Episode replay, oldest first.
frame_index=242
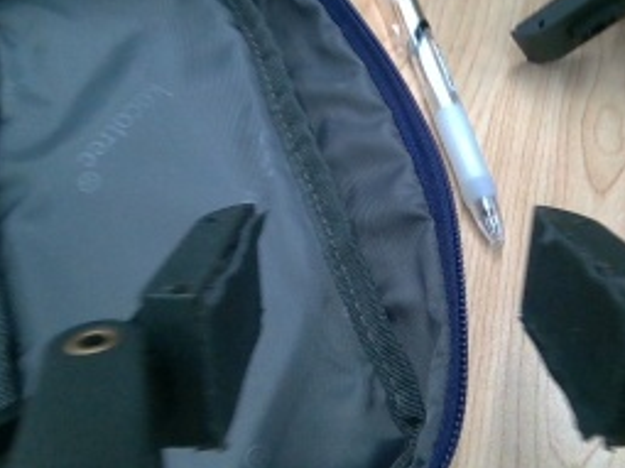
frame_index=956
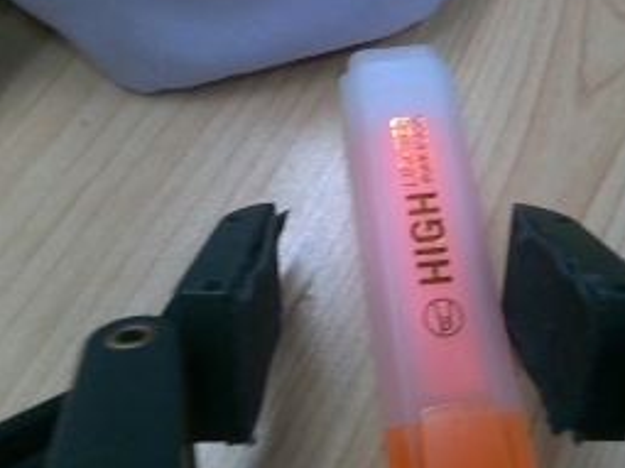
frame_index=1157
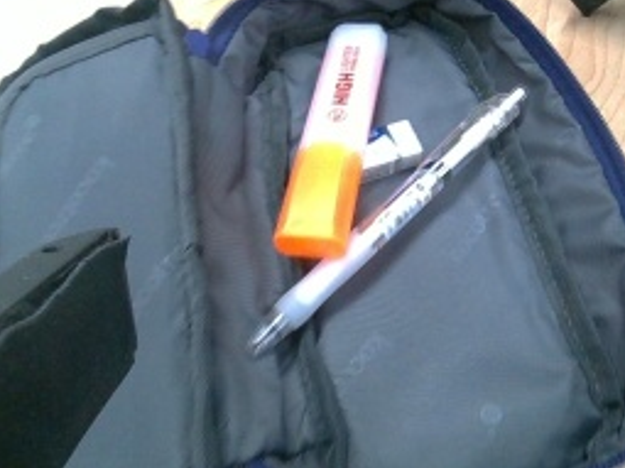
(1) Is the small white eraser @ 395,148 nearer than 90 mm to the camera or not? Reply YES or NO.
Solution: NO
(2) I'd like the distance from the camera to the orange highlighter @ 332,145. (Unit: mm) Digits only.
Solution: 195
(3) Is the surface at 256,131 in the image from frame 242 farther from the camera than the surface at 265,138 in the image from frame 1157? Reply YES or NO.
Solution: NO
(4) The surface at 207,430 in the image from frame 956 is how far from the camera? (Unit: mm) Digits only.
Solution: 79
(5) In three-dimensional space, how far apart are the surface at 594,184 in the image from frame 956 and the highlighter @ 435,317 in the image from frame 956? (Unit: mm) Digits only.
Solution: 54
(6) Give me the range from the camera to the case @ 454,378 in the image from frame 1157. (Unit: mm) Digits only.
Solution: 174
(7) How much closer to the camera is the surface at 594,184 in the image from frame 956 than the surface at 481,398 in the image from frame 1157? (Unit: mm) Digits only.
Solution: 54
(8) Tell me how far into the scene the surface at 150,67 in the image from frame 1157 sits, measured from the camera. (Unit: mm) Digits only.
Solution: 210
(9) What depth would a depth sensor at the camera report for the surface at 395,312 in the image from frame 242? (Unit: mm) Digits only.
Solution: 147
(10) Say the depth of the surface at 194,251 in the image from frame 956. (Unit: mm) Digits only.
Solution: 118
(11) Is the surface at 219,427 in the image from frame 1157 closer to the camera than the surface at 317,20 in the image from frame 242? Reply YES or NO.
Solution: YES
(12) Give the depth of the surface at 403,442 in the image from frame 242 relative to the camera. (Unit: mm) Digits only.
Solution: 132
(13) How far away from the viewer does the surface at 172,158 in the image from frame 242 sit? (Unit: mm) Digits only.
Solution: 173
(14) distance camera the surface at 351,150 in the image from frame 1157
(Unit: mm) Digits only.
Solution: 195
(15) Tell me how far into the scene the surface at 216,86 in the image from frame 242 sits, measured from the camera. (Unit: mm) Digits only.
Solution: 185
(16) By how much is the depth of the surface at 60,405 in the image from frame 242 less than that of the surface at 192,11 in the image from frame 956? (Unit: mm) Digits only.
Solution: 52
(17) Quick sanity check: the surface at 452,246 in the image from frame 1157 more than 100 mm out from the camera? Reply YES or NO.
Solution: YES
